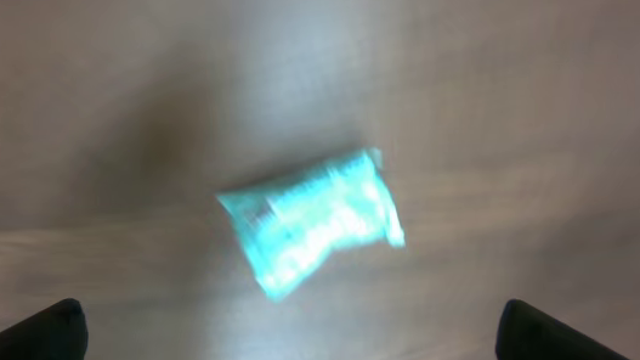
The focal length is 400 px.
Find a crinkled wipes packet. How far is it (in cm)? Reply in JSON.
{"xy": [316, 212], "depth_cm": 29.4}
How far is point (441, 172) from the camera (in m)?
0.33
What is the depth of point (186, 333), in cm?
33.8
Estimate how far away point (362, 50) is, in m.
0.30
